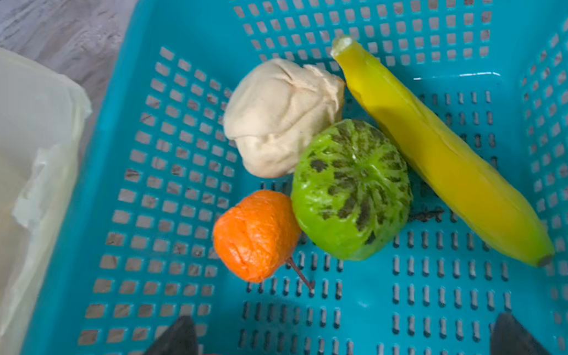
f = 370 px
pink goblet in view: False
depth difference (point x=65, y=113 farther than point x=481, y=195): 3.3 centimetres
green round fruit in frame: True
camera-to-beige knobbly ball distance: 22.5 centimetres
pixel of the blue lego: Not found
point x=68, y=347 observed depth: 19.6 centimetres
